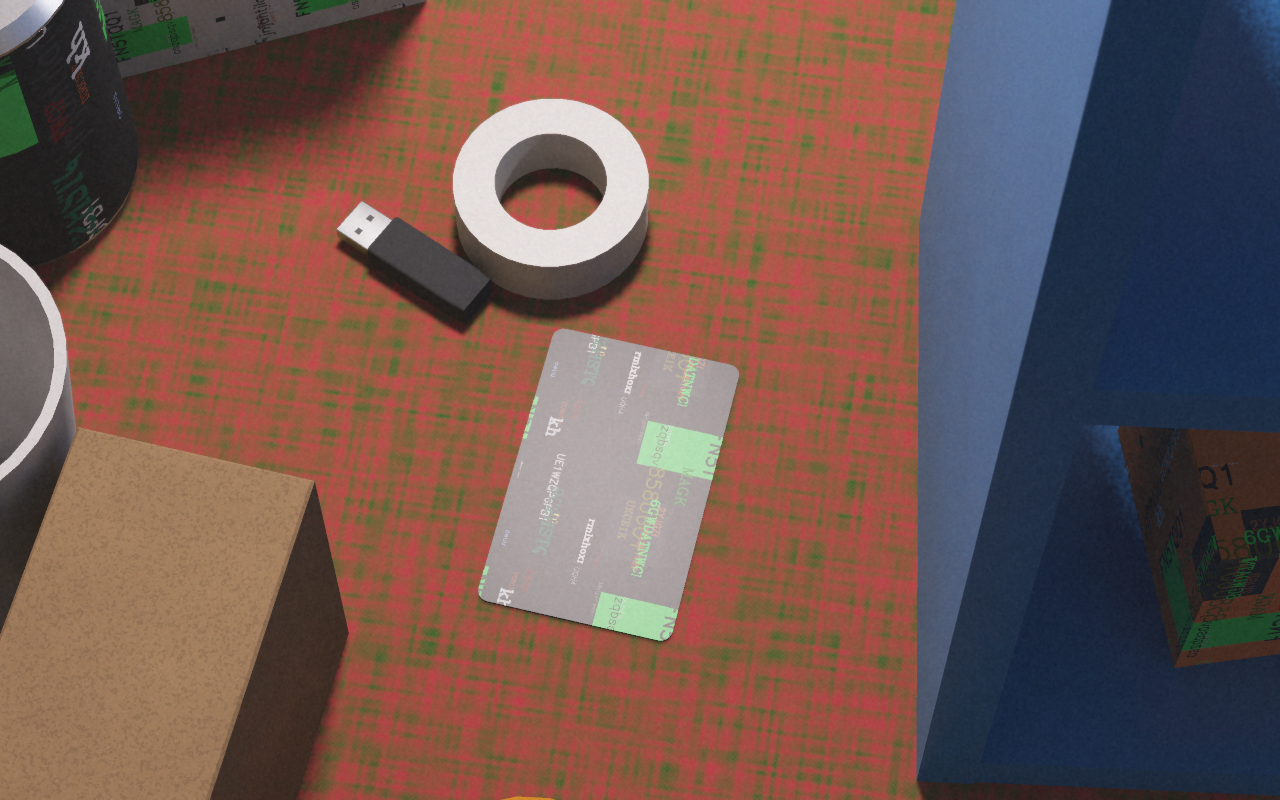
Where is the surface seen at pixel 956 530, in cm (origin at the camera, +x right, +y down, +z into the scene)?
(7.4, 3.0, 69.1)

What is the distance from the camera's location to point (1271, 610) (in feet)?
2.457

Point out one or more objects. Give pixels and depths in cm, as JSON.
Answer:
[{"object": "card", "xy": [610, 485], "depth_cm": 81.6}]

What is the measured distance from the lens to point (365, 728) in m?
0.785

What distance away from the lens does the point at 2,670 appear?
2.260 feet

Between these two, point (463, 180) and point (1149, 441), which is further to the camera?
point (463, 180)

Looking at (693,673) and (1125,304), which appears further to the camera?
(693,673)

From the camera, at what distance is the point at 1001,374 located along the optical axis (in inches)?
23.74

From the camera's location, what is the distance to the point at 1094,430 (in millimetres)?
808

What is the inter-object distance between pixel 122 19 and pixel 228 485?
0.198 metres

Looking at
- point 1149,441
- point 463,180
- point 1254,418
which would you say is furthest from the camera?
point 463,180

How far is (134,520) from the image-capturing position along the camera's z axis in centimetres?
70.6

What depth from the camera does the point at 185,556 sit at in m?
0.702

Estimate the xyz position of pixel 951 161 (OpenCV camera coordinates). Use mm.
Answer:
(79, -60, 750)

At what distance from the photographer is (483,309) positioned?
842 millimetres

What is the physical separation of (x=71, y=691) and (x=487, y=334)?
0.196 m

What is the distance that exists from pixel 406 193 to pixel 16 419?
13.5cm

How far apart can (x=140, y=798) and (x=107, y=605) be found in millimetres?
49
